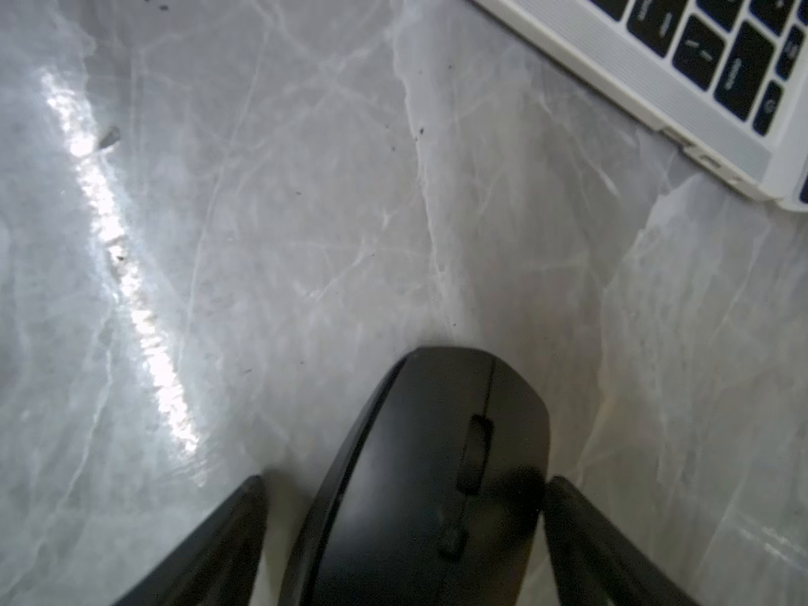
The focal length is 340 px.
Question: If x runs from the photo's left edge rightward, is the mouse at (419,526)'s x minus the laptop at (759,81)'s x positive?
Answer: No

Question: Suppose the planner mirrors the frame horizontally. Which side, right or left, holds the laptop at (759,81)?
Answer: Left

